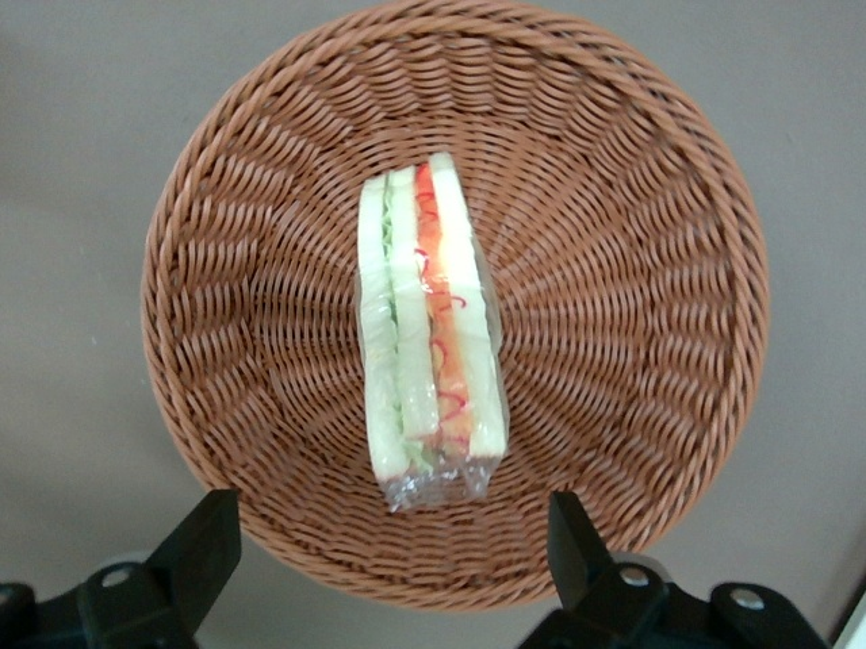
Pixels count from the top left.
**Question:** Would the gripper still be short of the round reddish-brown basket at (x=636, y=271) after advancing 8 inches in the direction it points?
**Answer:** No

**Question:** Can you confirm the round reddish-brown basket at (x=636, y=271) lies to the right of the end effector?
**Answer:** Yes

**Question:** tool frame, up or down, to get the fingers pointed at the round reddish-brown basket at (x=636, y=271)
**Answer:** Up

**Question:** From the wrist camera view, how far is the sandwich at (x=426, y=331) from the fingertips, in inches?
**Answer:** 2.5 inches

